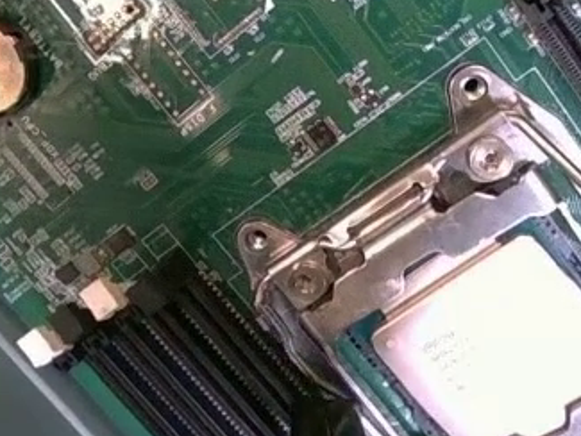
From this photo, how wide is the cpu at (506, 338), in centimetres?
4.3
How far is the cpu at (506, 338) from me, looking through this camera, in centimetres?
14.9
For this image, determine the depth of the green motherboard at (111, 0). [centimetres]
14.7
